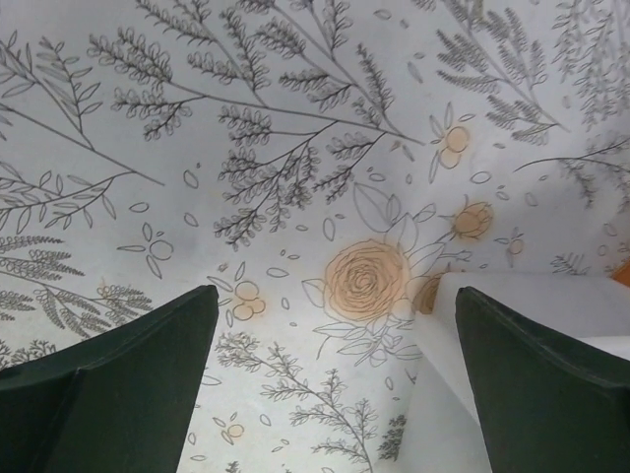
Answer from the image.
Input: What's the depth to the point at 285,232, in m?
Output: 0.170m
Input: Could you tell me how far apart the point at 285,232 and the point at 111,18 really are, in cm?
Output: 9.1cm
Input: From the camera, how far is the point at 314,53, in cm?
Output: 15.0cm
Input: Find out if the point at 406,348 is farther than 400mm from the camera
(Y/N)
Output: N
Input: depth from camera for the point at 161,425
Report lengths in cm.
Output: 10.6cm
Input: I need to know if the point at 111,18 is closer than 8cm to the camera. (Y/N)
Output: N
